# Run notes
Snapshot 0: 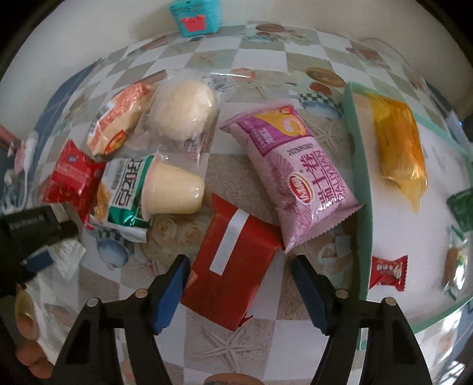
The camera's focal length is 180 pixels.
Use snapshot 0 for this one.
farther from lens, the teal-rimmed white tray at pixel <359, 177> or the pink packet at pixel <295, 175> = The teal-rimmed white tray.
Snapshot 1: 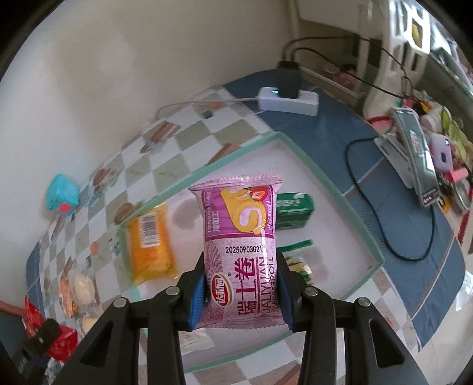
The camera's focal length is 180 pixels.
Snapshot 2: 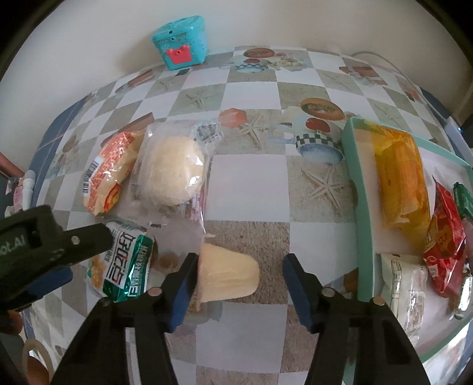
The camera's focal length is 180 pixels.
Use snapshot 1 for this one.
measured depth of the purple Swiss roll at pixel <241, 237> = 3.8 inches.
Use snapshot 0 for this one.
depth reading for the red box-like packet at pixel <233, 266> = 3.9 inches.
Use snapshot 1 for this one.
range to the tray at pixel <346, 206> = 7.5 inches.
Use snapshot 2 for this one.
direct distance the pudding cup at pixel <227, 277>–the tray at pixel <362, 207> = 4.2 inches.
